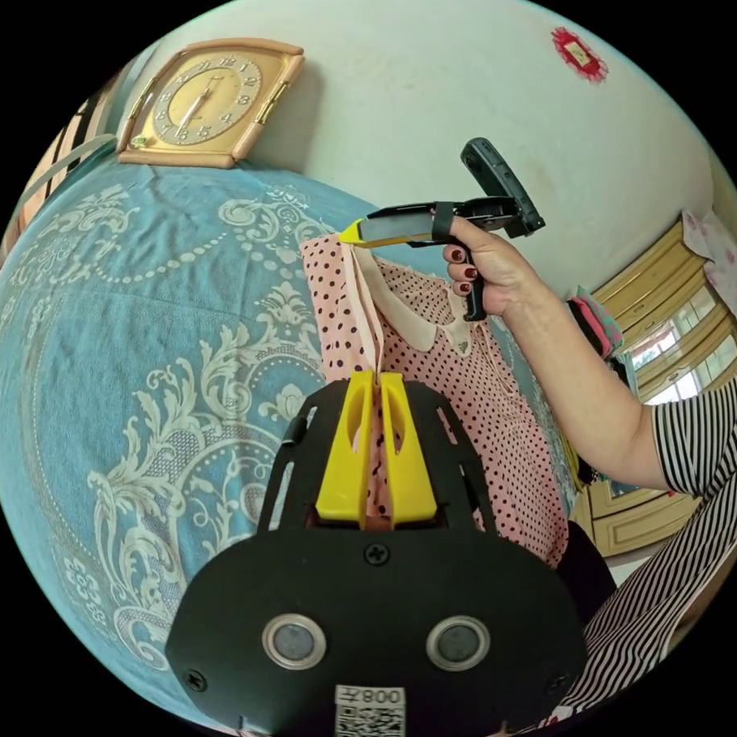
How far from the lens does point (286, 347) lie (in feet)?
0.794

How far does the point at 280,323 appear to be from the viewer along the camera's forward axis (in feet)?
0.830

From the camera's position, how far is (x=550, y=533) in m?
0.308

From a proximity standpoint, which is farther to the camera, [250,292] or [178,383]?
[250,292]

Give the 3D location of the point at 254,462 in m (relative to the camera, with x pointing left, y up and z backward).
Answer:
(0.097, -0.077, -0.167)

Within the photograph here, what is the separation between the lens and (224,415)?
174 millimetres

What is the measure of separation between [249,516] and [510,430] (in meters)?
0.453

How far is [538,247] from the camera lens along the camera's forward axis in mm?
857

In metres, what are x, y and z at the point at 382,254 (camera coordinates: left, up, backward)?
(-0.029, 0.250, -0.469)

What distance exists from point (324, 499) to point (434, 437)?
46 mm

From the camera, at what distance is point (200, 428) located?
0.514ft

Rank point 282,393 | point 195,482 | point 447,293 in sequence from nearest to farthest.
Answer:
point 195,482 < point 282,393 < point 447,293

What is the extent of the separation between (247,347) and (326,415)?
0.168 m

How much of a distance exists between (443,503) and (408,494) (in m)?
0.011

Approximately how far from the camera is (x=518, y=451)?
14.86 inches

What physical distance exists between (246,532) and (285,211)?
0.501 m

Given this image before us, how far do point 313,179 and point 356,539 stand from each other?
766 mm

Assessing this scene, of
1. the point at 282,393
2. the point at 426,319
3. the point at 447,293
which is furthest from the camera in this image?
the point at 447,293

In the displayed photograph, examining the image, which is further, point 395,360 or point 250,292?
point 395,360

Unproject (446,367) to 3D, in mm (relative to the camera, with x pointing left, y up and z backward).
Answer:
(-133, 2, -376)

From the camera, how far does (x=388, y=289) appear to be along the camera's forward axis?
395 mm

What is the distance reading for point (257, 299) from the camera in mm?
250

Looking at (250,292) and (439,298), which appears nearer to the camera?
(250,292)
